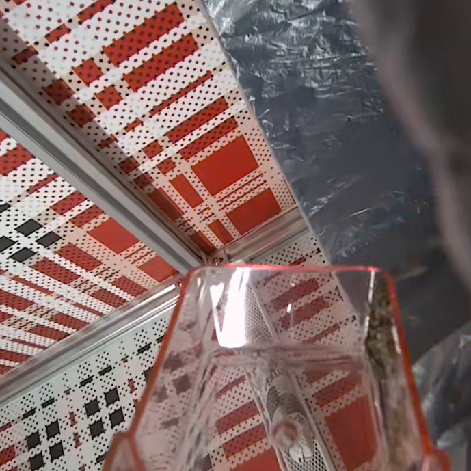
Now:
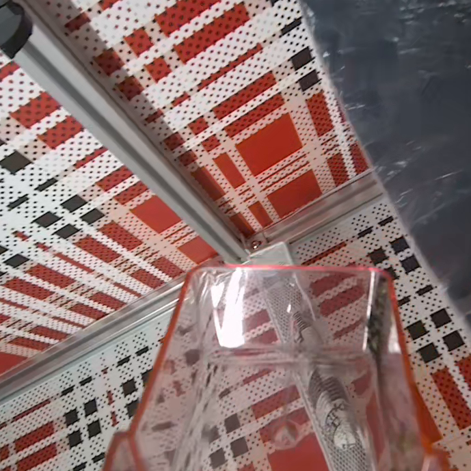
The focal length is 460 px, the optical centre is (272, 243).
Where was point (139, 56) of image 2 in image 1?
[89, 85]
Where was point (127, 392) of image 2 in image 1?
[90, 413]
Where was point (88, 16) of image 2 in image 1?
[35, 48]
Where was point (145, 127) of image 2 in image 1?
[98, 153]
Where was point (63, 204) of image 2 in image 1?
[18, 228]
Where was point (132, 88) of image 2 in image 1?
[83, 116]
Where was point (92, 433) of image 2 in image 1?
[54, 456]
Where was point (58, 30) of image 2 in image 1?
[4, 63]
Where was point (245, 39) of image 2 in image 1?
[194, 67]
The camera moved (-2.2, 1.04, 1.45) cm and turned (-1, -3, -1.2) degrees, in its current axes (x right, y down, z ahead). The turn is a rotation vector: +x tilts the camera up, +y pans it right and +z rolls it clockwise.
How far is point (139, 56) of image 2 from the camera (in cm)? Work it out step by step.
In image 1: (89, 85)
Lens distortion: small, but non-square pixels can throw off triangulation
Depth by eye ≈ 39.2 cm
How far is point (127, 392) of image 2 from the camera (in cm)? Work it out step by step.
In image 1: (90, 413)
Lens distortion: small, but non-square pixels can throw off triangulation
Depth by eye ≈ 70.9 cm
